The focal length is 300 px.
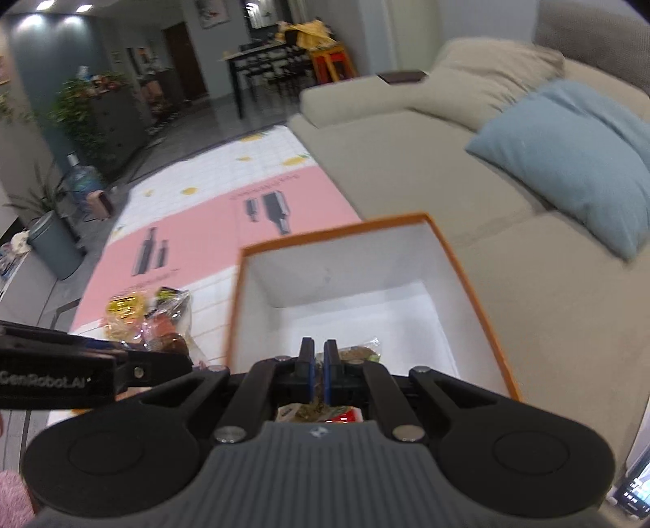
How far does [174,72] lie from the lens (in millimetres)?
4260

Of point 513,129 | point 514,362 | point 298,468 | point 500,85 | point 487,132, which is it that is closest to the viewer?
point 298,468

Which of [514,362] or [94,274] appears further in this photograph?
[94,274]

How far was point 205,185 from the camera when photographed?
2.495ft

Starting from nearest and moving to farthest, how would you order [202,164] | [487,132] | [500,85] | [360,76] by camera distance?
[487,132] → [500,85] → [202,164] → [360,76]

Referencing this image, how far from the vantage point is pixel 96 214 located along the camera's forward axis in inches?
70.77

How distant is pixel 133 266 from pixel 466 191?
68.3cm

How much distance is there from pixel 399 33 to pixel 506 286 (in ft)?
8.370

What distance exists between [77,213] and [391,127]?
107.29 inches

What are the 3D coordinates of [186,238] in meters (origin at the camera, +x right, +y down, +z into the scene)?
(-0.280, -0.075, 0.586)

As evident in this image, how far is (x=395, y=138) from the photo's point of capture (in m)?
0.716

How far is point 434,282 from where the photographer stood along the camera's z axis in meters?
0.331

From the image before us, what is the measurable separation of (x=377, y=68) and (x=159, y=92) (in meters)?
4.123

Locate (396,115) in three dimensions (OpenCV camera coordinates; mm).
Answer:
(239, -503, 846)

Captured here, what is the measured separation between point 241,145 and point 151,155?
2.647m

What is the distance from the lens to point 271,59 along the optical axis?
2.811 metres

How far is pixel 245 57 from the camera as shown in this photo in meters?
2.523

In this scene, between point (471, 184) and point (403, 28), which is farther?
point (403, 28)

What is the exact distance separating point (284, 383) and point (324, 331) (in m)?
0.276

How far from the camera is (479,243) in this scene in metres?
0.409

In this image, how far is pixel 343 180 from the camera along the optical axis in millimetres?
621

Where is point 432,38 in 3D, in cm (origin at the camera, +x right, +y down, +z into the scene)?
(96.6, -204.0, 190.4)

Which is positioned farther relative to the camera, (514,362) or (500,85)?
(500,85)
